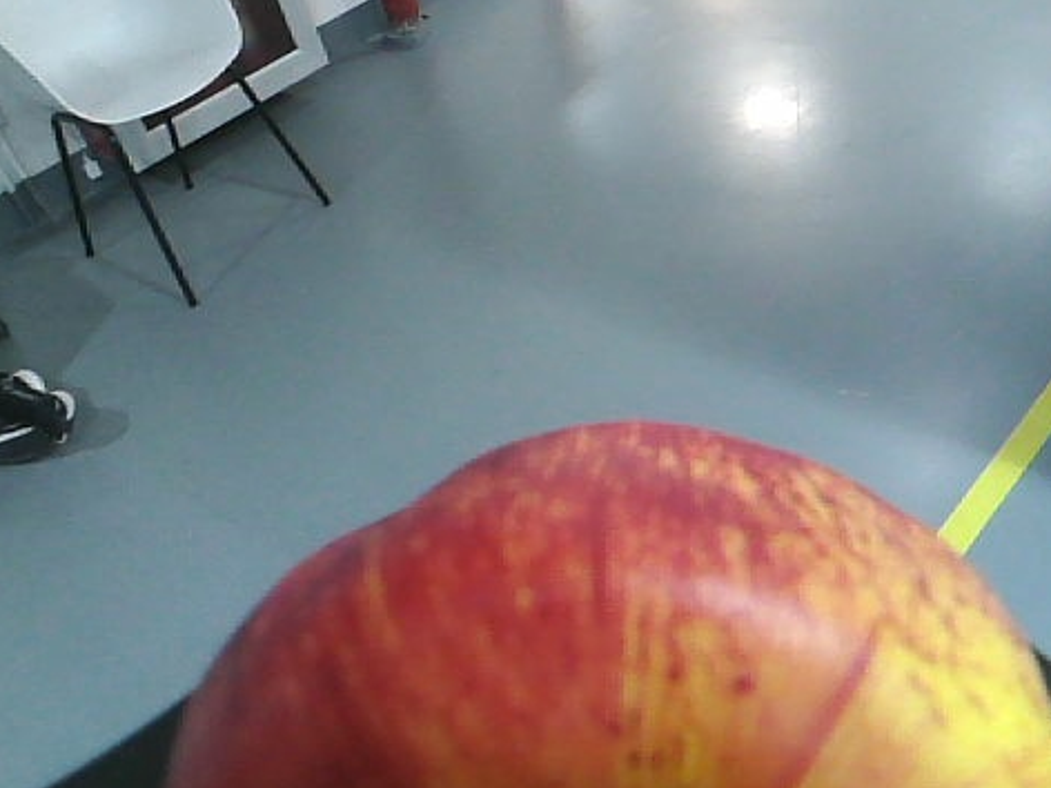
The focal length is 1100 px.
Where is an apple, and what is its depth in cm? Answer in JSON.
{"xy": [651, 702], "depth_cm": 7.3}
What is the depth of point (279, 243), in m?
2.788
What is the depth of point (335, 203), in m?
2.902
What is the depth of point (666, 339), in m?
2.207
